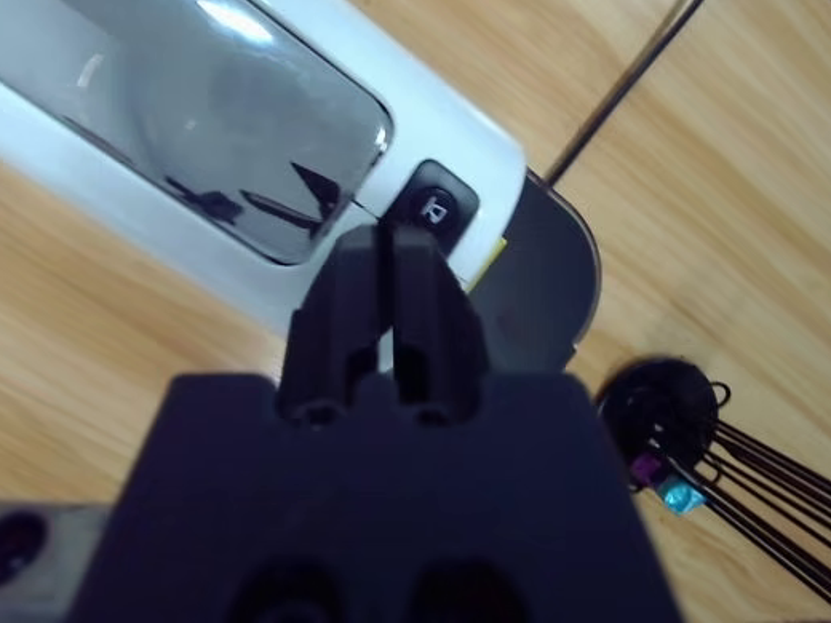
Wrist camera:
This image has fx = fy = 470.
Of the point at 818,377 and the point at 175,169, the point at 818,377 is lower.
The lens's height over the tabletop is 34.2 centimeters.
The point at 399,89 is 21.4 centimeters above the tabletop.
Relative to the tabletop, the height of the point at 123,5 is 21.9 centimeters.
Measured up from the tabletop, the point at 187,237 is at 21.1 centimeters.
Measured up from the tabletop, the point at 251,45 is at 21.8 centimeters.
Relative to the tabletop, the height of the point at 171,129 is 21.8 centimeters.
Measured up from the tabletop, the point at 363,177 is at 22.1 centimeters.
